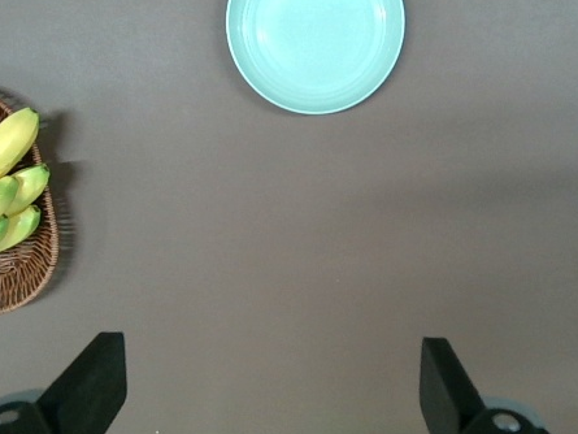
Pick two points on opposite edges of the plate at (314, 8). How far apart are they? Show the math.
True span ≈ 19.9 cm
Edge pixels: (226, 22), (404, 22)
Span in the image = 404 − 226 = 178 px
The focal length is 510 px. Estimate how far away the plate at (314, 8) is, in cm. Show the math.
Distance = focal length × true span ÷ span in the image = 510 × 19.9 ÷ 178 = 57.0 cm
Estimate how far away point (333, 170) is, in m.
0.614
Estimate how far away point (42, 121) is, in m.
0.593
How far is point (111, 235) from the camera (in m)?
0.622
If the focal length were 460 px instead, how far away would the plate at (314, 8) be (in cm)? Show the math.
Distance = focal length × true span ÷ span in the image = 460 × 19.9 ÷ 178 = 51.4 cm
